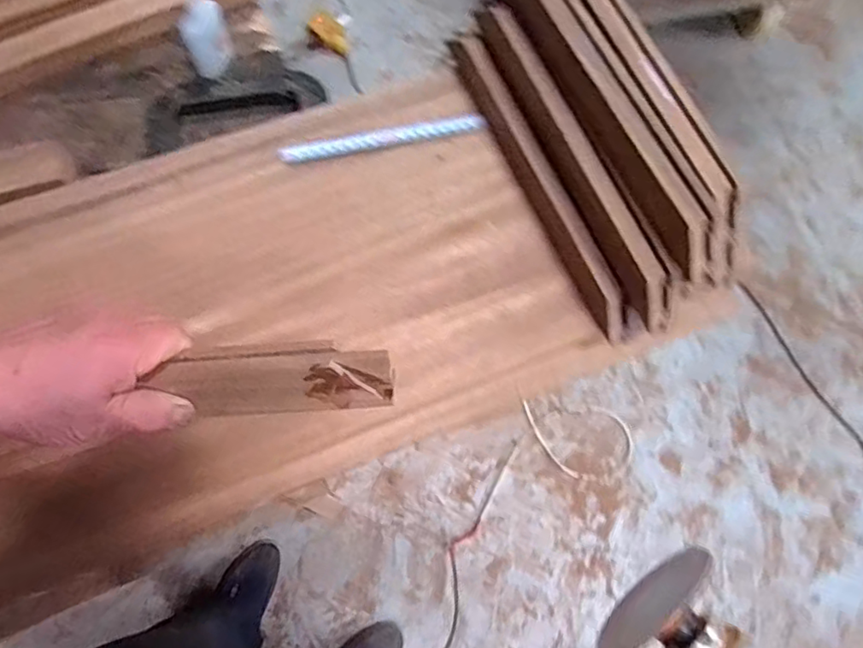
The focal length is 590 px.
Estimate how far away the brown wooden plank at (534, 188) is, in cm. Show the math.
Opposite edges: (458, 38), (623, 334)
Physical span ~ 30.6 cm
Span in pixels = sqrt((623 - 458)**2 + (334 - 38)**2) = 339 px
Distance from the camera = focal length * physical span / span in pixels = 590 * 30.6 / 339 = 53.3 cm
